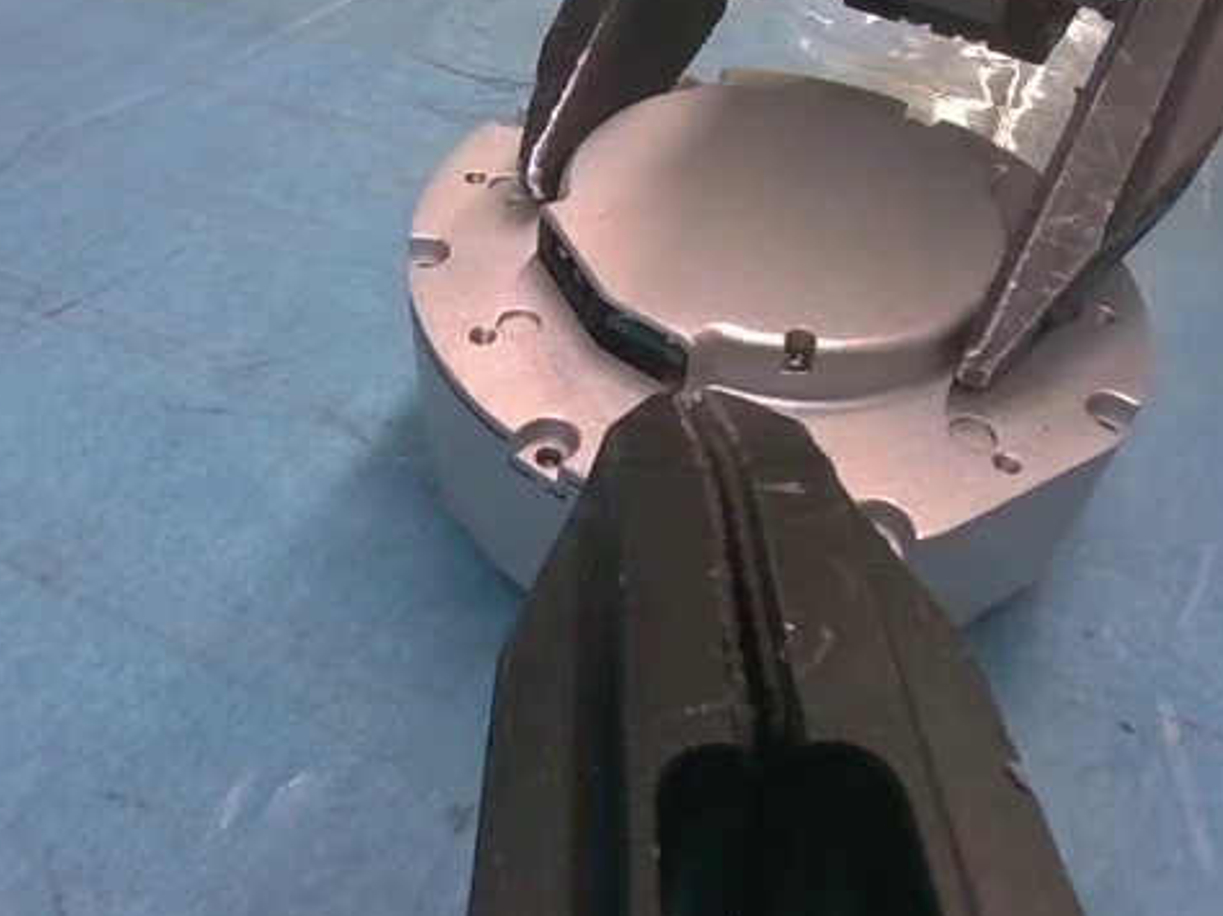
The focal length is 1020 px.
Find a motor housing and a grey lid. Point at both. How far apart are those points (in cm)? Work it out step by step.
Motor housing: pixel (501, 463), depth ≈ 11.1 cm
Grey lid: pixel (785, 207), depth ≈ 12.6 cm
Offset across the image ≈ 4.5 cm
Depth offset = 12.6 - 11.1 = 1.5 cm
Straight-line distance = sqrt(offset across the image^2 + depth offset^2) = sqrt(4.5^2 + 1.5^2) = 4.7 cm
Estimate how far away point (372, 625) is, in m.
0.13
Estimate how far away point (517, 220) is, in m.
0.13
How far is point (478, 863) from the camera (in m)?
0.06
